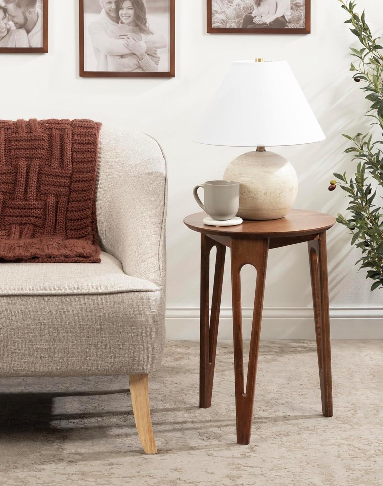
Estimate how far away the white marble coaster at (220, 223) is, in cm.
366.1
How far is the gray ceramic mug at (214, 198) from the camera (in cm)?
363.4
